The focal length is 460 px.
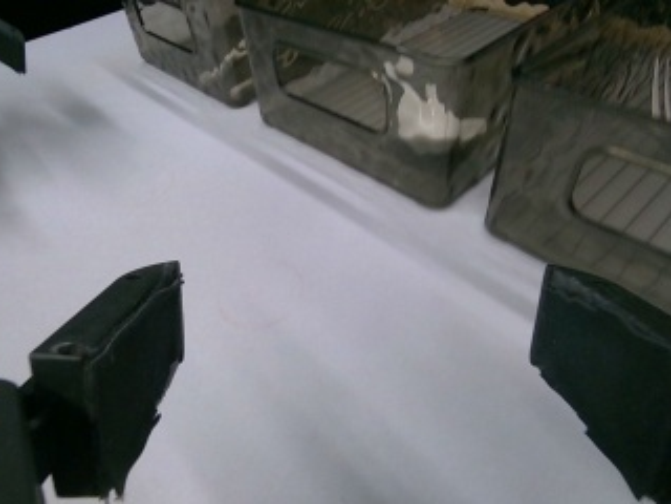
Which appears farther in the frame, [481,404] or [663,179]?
[663,179]

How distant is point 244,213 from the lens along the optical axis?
243 mm

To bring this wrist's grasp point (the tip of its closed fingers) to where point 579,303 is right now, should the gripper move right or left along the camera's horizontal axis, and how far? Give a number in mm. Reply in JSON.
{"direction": "right", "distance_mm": 40}

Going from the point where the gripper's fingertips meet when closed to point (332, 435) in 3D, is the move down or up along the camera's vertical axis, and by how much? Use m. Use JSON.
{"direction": "down", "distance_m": 0.057}

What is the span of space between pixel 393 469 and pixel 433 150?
135 mm

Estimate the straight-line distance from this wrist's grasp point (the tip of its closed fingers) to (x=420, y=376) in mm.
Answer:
75

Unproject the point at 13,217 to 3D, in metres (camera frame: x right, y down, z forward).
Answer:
(-0.190, -0.020, 0.257)

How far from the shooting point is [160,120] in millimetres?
323

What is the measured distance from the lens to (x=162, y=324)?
0.261 feet

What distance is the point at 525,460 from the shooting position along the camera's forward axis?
0.147 m

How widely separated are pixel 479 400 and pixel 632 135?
0.099 meters

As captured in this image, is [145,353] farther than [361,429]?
No

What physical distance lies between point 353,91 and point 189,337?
0.687 feet

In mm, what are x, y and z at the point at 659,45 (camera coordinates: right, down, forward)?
(230, -147, 334)

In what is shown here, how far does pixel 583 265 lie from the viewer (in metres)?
0.188

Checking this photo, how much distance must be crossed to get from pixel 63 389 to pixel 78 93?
38.4 centimetres

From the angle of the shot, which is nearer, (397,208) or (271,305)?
(271,305)

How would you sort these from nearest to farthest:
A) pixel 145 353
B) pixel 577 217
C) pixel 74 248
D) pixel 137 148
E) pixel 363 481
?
pixel 145 353, pixel 363 481, pixel 577 217, pixel 74 248, pixel 137 148

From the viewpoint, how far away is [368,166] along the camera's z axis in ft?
0.818

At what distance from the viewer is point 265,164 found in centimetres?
27.3

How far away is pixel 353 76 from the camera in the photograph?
13.19 inches

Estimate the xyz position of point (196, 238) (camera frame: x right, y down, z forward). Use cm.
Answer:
(-7.2, -0.7, 23.2)

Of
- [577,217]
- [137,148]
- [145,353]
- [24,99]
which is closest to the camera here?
[145,353]

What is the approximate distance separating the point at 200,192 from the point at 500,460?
19.9 cm

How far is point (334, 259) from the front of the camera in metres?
0.214

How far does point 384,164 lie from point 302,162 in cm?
5.5

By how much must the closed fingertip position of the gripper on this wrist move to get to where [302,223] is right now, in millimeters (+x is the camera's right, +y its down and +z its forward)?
(-20, -21, 121)
